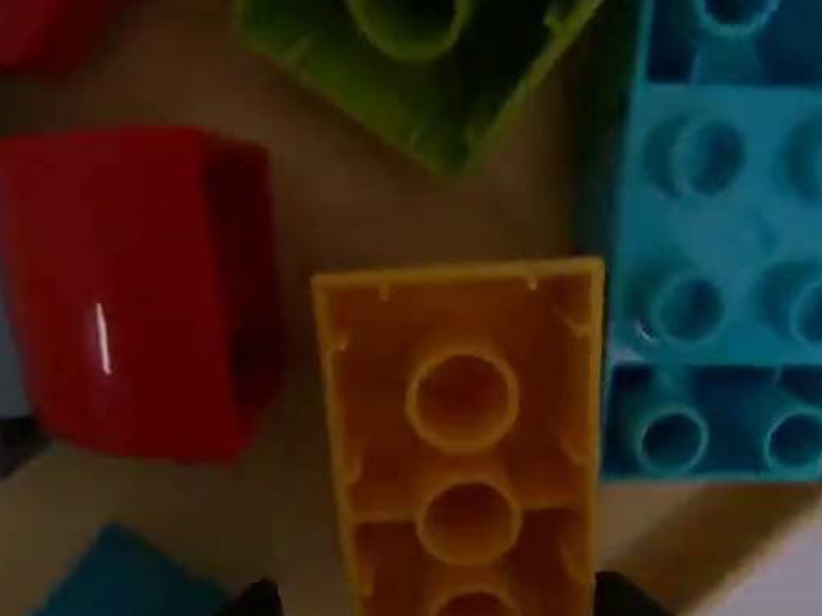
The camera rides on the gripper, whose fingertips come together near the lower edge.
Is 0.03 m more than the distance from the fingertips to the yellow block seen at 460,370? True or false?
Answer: false
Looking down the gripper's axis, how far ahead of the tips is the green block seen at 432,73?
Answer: 12 mm
